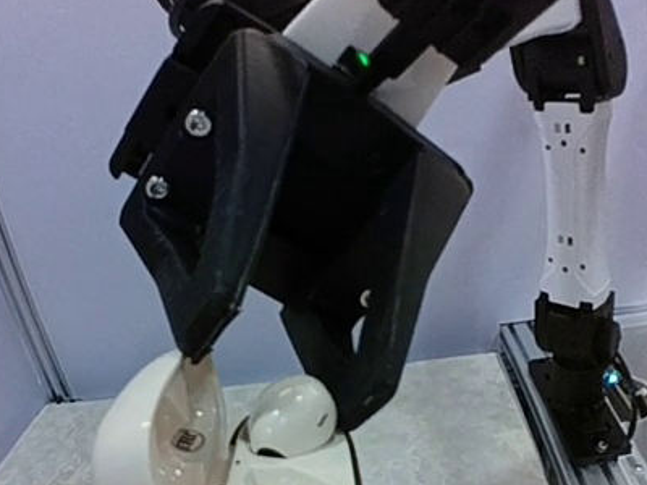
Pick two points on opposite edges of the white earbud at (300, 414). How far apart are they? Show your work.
True size ≈ 1.6 cm
Edges: (249, 432), (333, 404)
Size in the image = √((333 − 249)² + (432 − 404)²) = 89 px
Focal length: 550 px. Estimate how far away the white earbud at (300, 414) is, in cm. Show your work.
Distance = focal length × true size / size in the image = 550 × 1.6 / 89 = 9.9 cm
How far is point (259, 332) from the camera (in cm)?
80.0
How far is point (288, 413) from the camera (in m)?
0.095
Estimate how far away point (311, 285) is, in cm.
16.4
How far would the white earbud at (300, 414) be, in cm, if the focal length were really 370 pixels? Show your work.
Distance = focal length × true size / size in the image = 370 × 1.6 / 89 = 6.7 cm
